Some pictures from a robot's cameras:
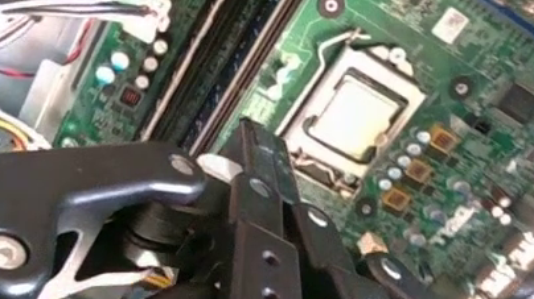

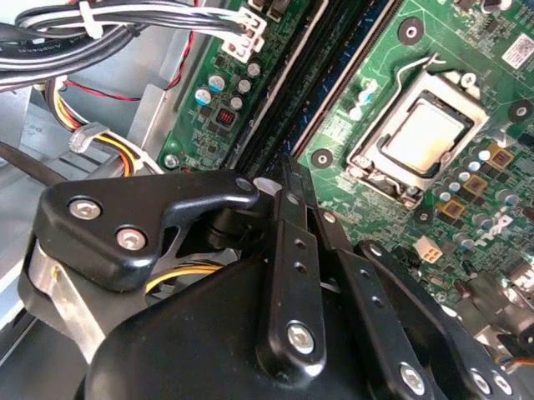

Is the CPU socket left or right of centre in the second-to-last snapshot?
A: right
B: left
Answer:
A
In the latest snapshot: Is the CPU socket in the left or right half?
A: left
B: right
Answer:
B
